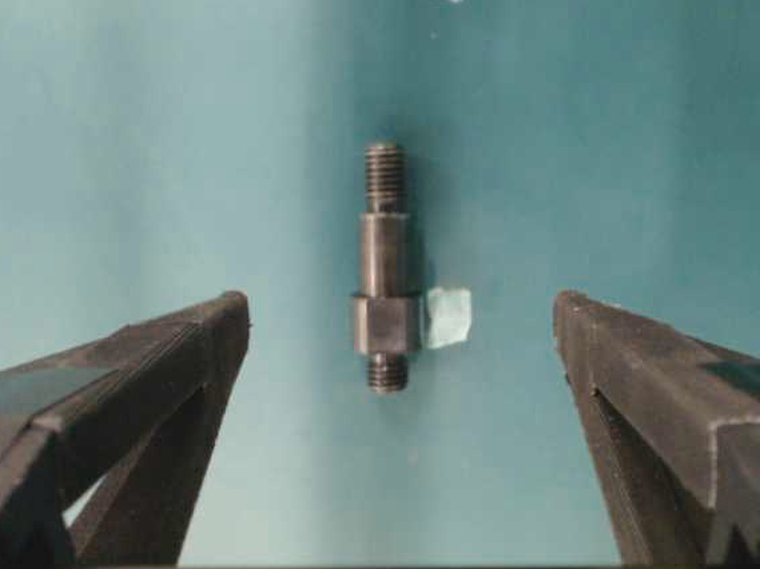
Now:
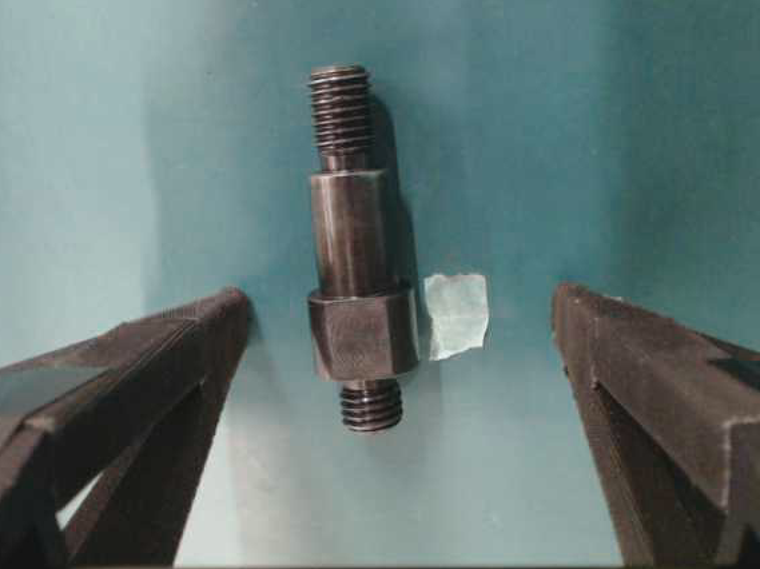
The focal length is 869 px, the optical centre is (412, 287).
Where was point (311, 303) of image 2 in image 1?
[355, 300]
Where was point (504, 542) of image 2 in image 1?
[471, 483]
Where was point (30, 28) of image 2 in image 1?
[174, 102]
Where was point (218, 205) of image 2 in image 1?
[291, 230]
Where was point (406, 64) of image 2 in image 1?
[428, 145]
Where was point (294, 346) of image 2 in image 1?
[334, 332]
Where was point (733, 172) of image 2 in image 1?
[640, 232]
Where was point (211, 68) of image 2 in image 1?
[296, 138]
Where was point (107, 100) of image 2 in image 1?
[222, 154]
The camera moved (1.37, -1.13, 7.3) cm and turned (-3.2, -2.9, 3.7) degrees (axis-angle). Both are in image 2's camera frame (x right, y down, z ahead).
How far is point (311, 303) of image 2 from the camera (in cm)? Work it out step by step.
Same point in image 1: (355, 300)
Lens distortion: small
Corrected for the turn = (355, 300) rotated by (3.2, 2.9, -3.7) degrees = (398, 254)
Parallax in x = 398 - 311 = 87 px
Pixels from centre = 398 - 412 = -14 px
Depth = (focal length * move right - pixels from centre * move ahead) / parallax = (869 * 1.37 - (-14) * 7.3) / 87 = (1190.53 - (-102.2)) / 87 = 1292.73 / 87 = 14.9 cm
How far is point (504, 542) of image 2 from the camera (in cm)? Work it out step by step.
Same point in image 1: (471, 483)
Lens distortion: small
Corrected for the turn = (471, 483) rotated by (3.2, 2.9, -3.7) degrees = (525, 428)
Parallax in y = 428 - 542 = -114 px
Pixels from centre = 428 - 287 = 141 px
Depth = (focal length * move down - pixels from centre * move ahead) / parallax = (869 * (-1.13) - 141 * 7.3) / (-114) = (-981.97 - 1029.3) / (-114) = -2011.27 / (-114) = 17.6 cm
